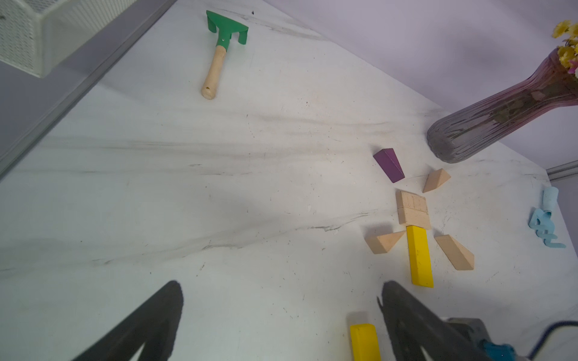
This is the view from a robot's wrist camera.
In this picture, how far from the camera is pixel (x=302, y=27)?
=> 46.9 cm.
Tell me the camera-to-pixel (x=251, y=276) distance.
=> 25.3 cm.
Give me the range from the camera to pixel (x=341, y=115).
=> 40.7 cm.
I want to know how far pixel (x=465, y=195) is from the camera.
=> 45.1 cm.
